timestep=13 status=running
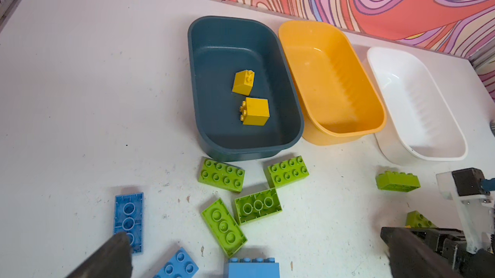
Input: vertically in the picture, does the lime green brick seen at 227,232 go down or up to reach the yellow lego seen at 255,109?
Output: up
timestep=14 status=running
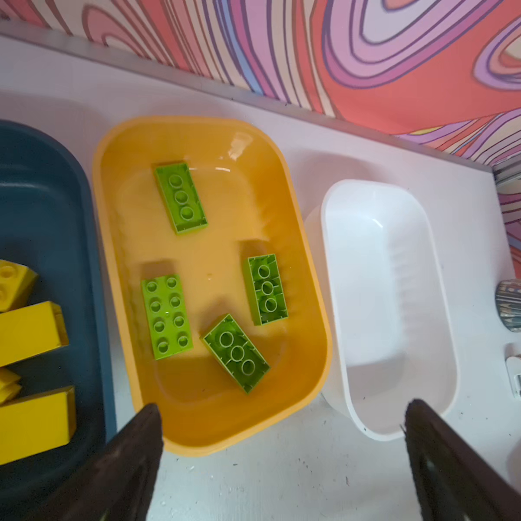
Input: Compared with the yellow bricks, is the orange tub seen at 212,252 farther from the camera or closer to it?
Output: farther
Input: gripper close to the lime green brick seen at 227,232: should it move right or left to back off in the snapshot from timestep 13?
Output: right
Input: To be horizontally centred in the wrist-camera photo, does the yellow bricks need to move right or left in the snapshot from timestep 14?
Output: right
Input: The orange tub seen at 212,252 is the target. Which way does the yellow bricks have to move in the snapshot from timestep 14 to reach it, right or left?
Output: right
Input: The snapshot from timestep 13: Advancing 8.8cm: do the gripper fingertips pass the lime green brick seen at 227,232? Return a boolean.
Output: false
